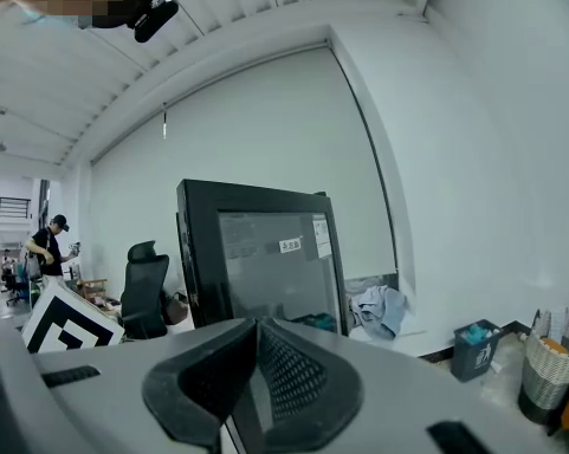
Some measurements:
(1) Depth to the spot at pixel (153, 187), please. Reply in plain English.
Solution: Maybe 1.48 metres.
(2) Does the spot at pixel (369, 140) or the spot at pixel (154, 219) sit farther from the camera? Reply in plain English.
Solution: That would be the spot at pixel (154, 219).
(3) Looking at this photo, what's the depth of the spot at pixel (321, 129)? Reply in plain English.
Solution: Close to 1.23 metres.
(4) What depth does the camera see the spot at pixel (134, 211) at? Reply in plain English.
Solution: It's about 1.52 metres away.
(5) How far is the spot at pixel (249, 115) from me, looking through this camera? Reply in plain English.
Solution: It's about 1.33 metres away.
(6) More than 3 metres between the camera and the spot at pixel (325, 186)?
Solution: No.
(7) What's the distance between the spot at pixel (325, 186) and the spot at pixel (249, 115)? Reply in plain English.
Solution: That's roughly 0.87 metres.
